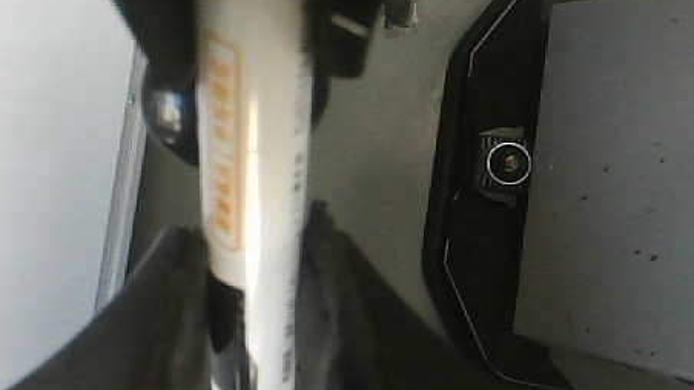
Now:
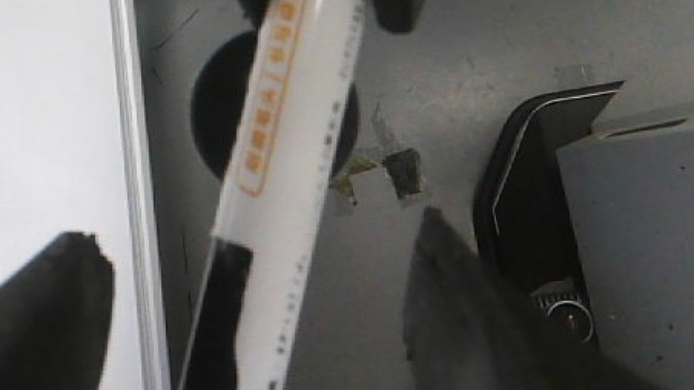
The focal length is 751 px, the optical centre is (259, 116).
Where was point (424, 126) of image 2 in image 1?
out of view
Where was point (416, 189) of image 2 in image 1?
[405, 24]
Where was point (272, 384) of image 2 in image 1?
moved
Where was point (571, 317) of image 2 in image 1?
[512, 157]
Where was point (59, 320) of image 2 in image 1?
on the gripper
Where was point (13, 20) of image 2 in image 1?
out of view
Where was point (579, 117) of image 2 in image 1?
out of view
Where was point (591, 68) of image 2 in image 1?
out of view
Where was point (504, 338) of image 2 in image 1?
on the gripper
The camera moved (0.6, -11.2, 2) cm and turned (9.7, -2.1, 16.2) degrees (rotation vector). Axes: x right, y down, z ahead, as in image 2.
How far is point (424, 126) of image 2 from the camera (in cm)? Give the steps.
Match in image 1: out of view, so can't triangulate
Depth ~ 105.3 cm
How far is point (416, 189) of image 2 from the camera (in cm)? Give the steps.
Match in image 1: (405, 24)
Lens distortion: small
Without the rotation = (405, 24) rotated by (-9.7, 2.1, -16.2) degrees = (418, 109)
Parallax in y = 109 - 189 = -80 px
Pixels from centre = 109 - 116 = -7 px
Depth = (focal length * move down - pixels from centre * move ahead) / parallax = (751 * (-11.2) - (-7) * 2) / (-80) = (-8411.2 - (-14)) / (-80) = -8397.2 / (-80) = 105.0 cm
